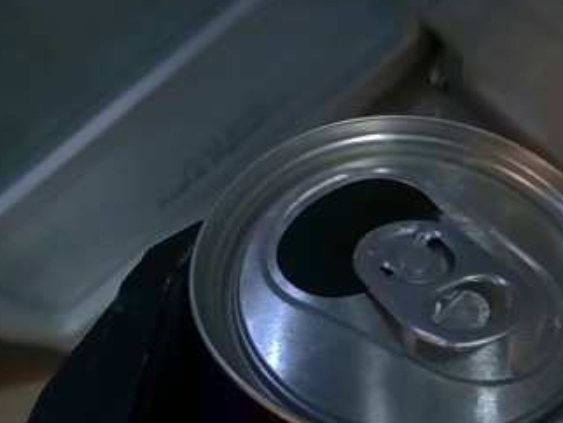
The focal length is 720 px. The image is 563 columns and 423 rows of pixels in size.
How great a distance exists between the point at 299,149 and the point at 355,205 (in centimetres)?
1.1

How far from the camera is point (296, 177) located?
92 mm

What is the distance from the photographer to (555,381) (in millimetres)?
69

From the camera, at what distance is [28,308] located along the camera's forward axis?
59.3 centimetres

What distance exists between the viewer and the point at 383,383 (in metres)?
0.070

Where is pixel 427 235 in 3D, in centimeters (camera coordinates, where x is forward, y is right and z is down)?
(8.3, 1.7, 0.3)

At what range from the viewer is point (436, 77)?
71.3cm

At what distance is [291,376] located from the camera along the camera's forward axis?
7.2 centimetres

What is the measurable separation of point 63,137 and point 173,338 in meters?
0.429

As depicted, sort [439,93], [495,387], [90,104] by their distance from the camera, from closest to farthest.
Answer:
[495,387], [90,104], [439,93]

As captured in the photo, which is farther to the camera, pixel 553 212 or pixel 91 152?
pixel 91 152

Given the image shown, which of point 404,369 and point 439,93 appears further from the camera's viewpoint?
point 439,93

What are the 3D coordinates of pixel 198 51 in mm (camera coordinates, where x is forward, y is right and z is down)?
(486, -56, -110)

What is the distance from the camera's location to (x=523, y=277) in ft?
0.259

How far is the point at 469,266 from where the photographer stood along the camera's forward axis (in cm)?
7.9

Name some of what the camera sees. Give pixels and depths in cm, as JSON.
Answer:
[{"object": "purple drink can", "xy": [420, 334], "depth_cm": 7.4}]

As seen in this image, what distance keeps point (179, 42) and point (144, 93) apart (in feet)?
0.139
